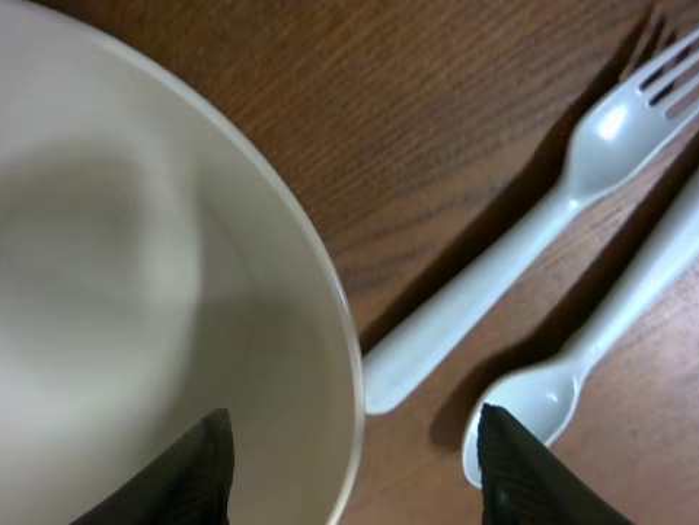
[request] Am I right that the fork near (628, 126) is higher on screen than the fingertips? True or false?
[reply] True.
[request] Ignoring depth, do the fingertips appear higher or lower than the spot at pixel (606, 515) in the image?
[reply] Higher.
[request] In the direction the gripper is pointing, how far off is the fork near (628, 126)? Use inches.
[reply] Approximately 3 inches.
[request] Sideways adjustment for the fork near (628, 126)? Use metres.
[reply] 0.09 metres to the right.
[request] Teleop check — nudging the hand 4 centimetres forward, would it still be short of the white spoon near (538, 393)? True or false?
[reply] True.
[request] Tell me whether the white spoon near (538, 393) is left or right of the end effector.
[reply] Right.
